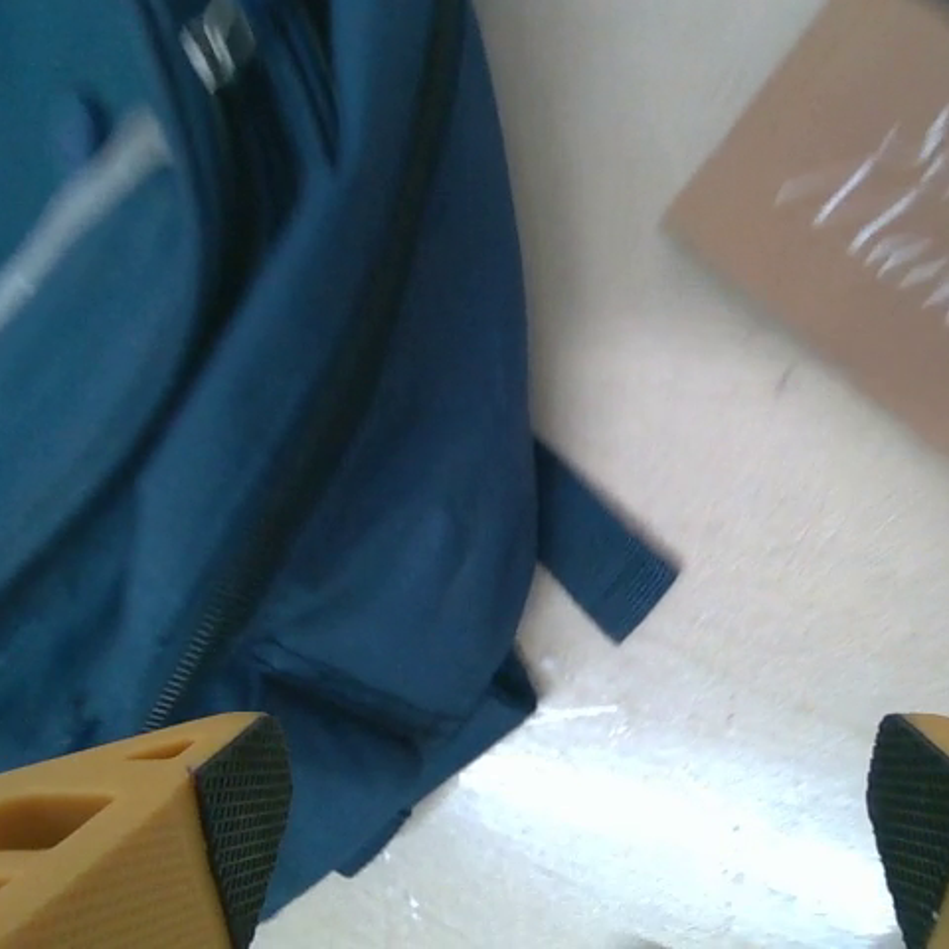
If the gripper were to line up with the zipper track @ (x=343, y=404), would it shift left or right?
left
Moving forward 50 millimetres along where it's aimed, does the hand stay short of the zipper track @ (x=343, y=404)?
yes
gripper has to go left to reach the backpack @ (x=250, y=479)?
yes
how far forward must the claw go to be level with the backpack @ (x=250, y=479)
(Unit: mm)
63 millimetres
